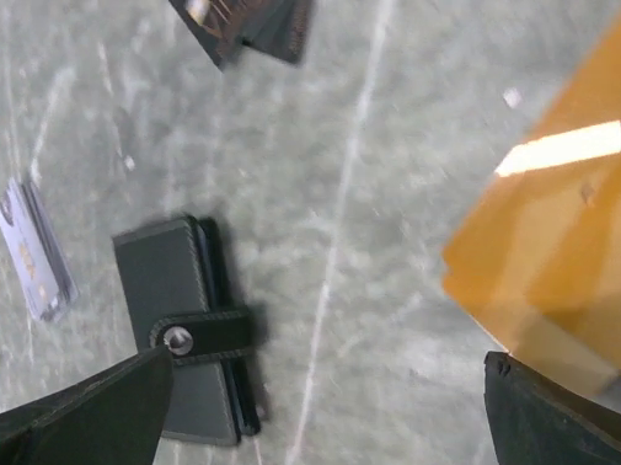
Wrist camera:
**Which edge of the photo, left or right, is the card holder seen at (x=188, y=319) nearer to?**
left

**Which of the image's two halves, right or left, should you print if you want the card holder seen at (x=188, y=319) in the print?**
left

